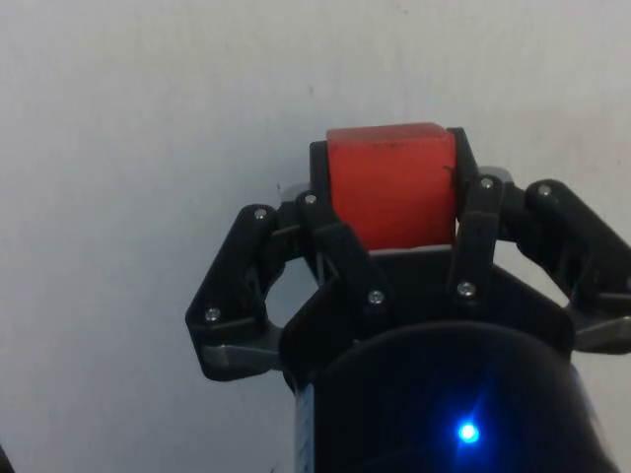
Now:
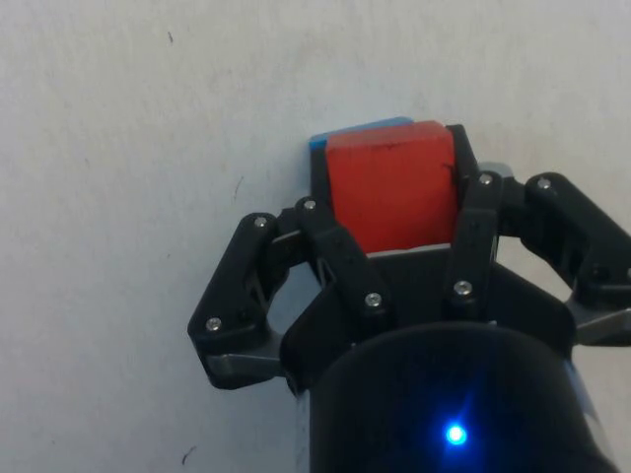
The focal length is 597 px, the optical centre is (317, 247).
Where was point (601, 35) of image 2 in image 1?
[603, 199]
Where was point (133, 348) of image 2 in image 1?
[235, 399]
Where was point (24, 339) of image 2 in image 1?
[155, 390]
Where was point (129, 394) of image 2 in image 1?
[231, 429]
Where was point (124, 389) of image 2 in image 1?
[227, 426]
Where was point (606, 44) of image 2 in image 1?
[606, 206]
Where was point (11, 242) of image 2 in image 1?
[149, 325]
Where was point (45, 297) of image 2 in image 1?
[172, 362]
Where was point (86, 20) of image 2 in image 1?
[211, 178]
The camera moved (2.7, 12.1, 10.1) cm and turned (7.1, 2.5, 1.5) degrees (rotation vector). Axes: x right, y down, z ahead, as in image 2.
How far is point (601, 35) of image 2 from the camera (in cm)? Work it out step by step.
In image 1: (603, 199)
Lens distortion: small
Corrected for the turn = (603, 199) rotated by (-7.1, -2.5, -1.5) degrees = (570, 266)
Shift in y = 266 - 35 = 231 px
Pixels from centre = 266 - 247 = 19 px
Depth = (focal length · move down - pixels from centre · move ahead) / shift = (597 · 12.1 - 19 · 10.1) / 231 = (7223.7 - 191.9) / 231 = 7031.8 / 231 = 30.4 cm
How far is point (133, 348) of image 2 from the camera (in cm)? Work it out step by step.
In image 1: (235, 399)
Lens distortion: small
Corrected for the turn = (235, 399) rotated by (-7.1, -2.5, -1.5) degrees = (210, 485)
Shift in y = 485 - 348 = 137 px
Pixels from centre = 485 - 247 = 238 px
Depth = (focal length · move down - pixels from centre · move ahead) / shift = (597 · 12.1 - 238 · 10.1) / 137 = (7223.7 - 2403.8) / 137 = 4819.9 / 137 = 35.2 cm
